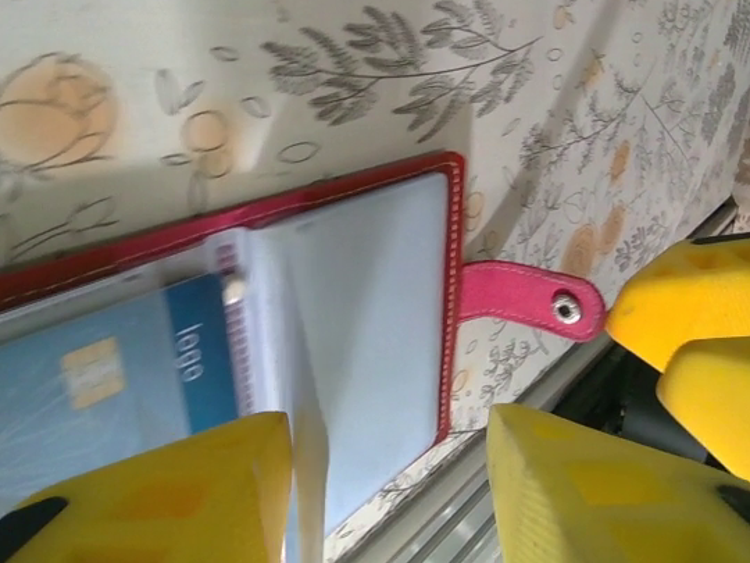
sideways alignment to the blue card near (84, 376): Left: 5.1 cm
